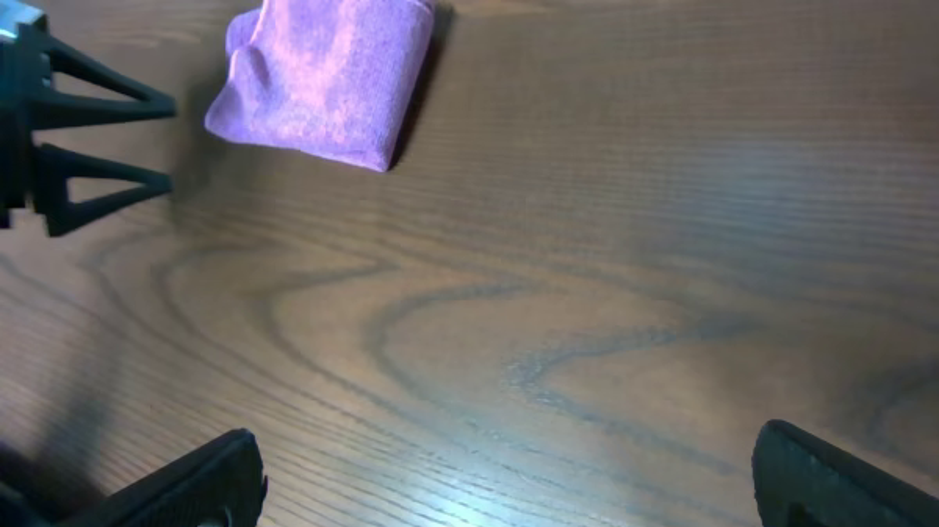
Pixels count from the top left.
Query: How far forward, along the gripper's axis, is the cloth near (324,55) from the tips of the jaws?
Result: About 28.4 centimeters
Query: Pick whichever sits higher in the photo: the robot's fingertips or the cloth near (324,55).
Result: The cloth near (324,55)
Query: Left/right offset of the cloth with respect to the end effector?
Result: Left 11.3 centimeters
